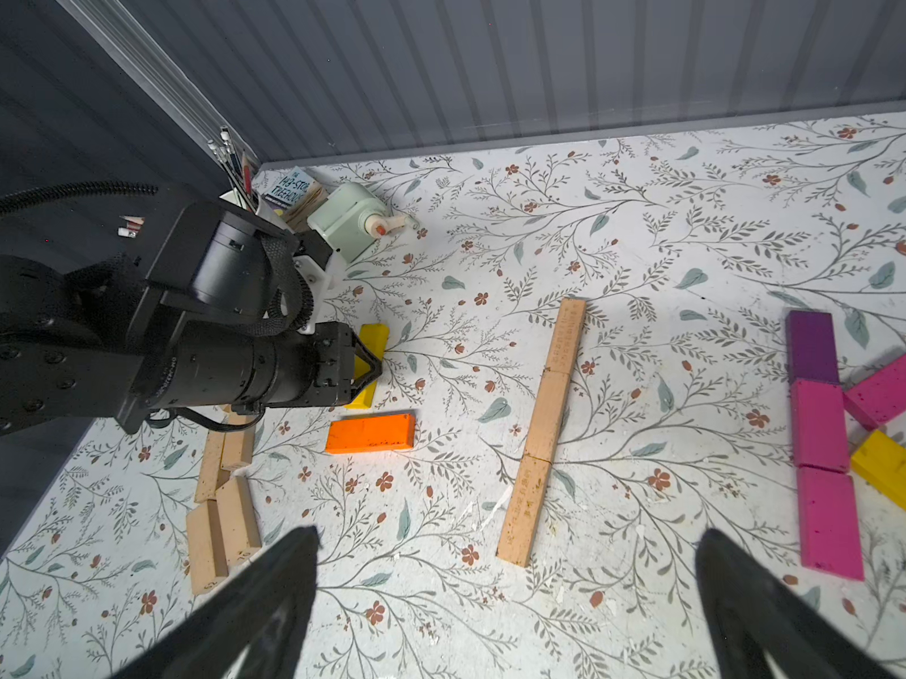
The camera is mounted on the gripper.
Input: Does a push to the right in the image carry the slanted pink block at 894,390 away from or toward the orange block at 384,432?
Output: away from
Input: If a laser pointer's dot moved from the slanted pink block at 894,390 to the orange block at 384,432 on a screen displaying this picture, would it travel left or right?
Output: left
